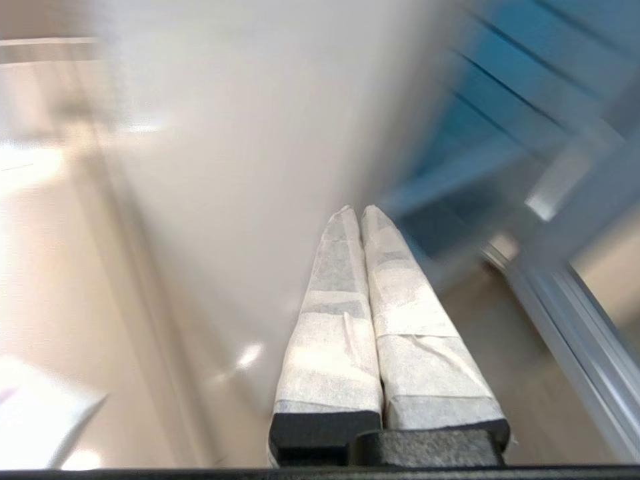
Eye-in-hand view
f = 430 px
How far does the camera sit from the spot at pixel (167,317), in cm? around 44.1 centimeters
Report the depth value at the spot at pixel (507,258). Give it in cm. around 51.8 centimeters
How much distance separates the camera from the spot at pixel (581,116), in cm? around 38.5 centimeters
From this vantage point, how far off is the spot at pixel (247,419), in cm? around 39.8 centimeters
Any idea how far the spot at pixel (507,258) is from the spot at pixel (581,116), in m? around 0.188 meters
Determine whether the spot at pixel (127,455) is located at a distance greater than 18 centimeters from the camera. yep
